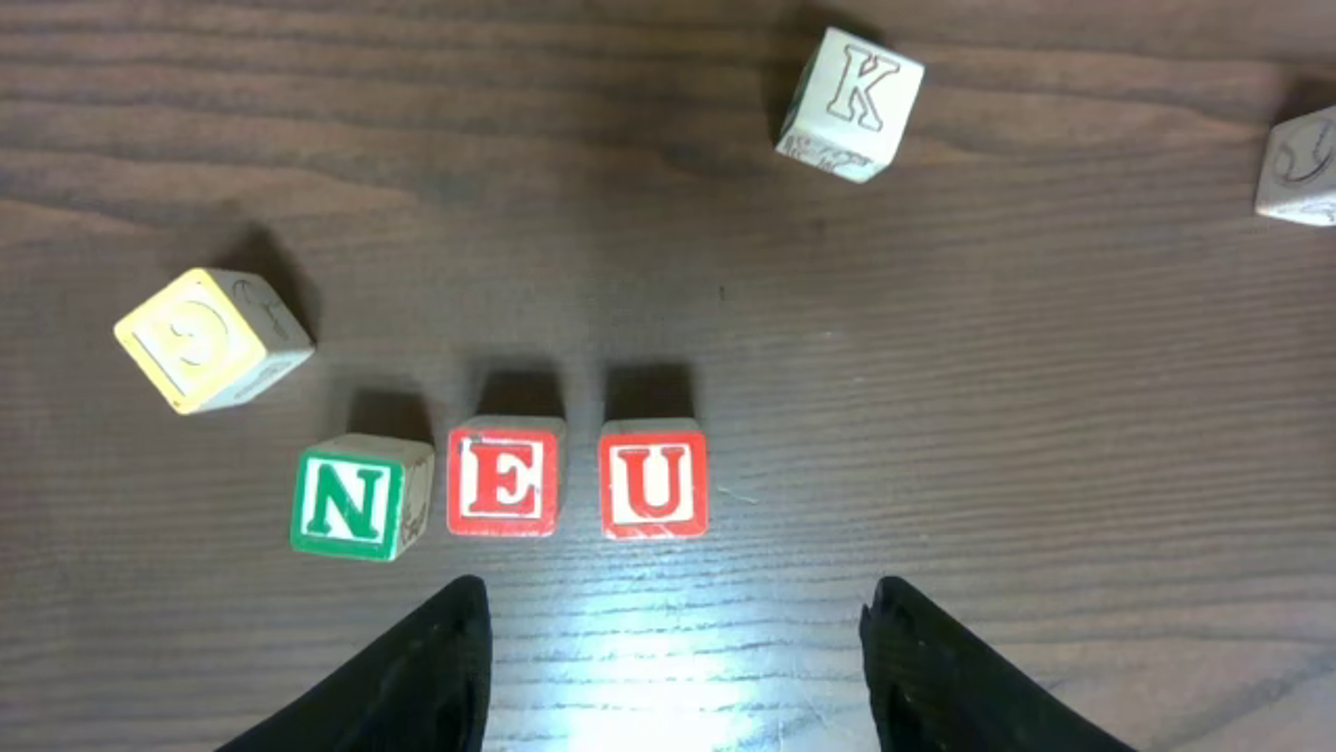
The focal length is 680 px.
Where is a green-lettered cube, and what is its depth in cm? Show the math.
Pixel: (364, 473)
Endpoints: (297, 489), (428, 505)
Apparent size = sqrt((428 - 297)**2 + (505 - 489)**2) = 132 px
Real size ~ 3.6 cm
Depth = focal length * real size / apparent size = 680 * 3.6 / 132 = 18.5 cm
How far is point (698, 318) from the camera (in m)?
0.220
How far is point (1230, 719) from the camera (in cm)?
23.9
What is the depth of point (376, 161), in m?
0.211
